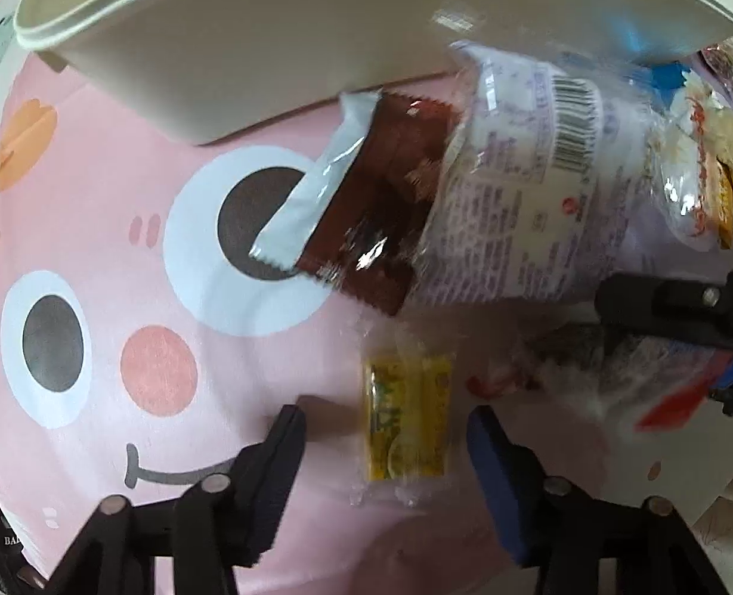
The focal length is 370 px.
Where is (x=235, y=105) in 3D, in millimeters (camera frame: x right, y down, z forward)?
(-42, -62, 101)

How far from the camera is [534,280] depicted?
93 mm

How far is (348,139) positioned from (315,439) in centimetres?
10.2

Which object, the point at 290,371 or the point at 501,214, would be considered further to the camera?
the point at 290,371

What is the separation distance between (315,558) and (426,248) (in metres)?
0.130

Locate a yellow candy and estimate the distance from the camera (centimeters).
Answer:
[408,419], 11.0 centimeters

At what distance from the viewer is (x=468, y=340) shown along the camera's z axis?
0.131 meters

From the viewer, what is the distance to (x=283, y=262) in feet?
0.370

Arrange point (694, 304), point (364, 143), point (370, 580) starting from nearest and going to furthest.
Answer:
1. point (694, 304)
2. point (364, 143)
3. point (370, 580)

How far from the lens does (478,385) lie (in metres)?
0.132

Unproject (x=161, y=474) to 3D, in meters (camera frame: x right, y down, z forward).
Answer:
(-0.083, 0.069, 0.118)

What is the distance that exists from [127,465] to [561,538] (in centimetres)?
15.3

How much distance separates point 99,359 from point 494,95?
0.158 metres

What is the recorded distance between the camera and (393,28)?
86 mm

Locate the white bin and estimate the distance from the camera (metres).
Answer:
(265, 37), 0.072 metres

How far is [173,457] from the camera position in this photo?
119 mm

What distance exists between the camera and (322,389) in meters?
0.125

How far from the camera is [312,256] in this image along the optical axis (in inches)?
4.36

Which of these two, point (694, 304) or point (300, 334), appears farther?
point (300, 334)
